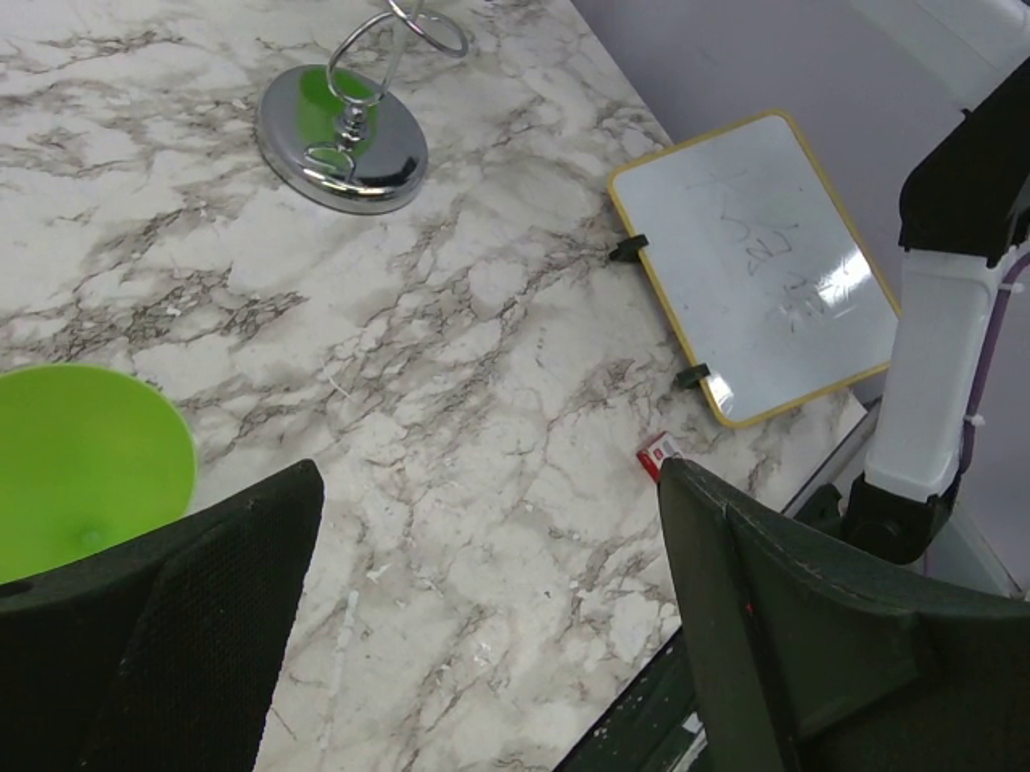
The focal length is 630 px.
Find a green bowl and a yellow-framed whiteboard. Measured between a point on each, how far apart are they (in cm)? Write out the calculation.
Green bowl: at (82, 467), depth: about 28.4 cm
Yellow-framed whiteboard: at (755, 264), depth: about 63.6 cm
Difference across the image: about 46.6 cm
Depth difference = 63.6 - 28.4 = 35.2 cm
Straight-line distance = sqrt(difference across the image^2 + depth difference^2) = sqrt(46.6^2 + 35.2^2) = 58.4 cm
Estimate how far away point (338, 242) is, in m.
0.51
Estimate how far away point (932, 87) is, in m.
0.64
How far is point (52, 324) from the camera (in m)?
0.38
